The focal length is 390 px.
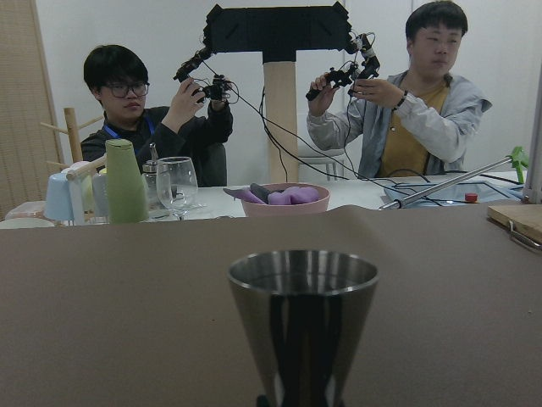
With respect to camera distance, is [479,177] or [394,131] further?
[394,131]

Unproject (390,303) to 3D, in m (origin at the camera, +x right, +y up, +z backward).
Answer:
(0.121, -0.099, -0.399)

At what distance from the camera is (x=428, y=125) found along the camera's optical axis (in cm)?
121.5

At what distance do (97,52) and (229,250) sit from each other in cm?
108.5

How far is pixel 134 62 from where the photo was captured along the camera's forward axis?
52.50 inches

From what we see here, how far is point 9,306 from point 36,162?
172.4 centimetres

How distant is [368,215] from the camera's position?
0.663 metres

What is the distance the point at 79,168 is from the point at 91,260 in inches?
13.36

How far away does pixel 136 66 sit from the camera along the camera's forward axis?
133.9cm

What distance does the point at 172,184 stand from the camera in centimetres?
73.5

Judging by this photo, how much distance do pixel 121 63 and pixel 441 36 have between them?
3.451ft

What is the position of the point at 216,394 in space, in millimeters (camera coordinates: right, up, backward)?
(-40, -138, -288)

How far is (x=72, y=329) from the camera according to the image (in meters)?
0.374

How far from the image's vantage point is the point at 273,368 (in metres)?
0.155

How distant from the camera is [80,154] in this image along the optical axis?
1.030 meters

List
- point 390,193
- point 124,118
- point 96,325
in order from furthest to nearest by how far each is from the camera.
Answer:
point 124,118, point 390,193, point 96,325

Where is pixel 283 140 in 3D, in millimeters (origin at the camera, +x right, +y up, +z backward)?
(37, 205, -1237)

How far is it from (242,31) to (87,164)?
0.608 meters

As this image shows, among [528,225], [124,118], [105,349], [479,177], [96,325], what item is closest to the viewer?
[105,349]

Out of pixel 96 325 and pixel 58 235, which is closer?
pixel 96 325

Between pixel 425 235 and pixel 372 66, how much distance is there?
32.36 inches

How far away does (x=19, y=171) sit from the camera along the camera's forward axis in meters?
1.816

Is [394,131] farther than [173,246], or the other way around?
[394,131]
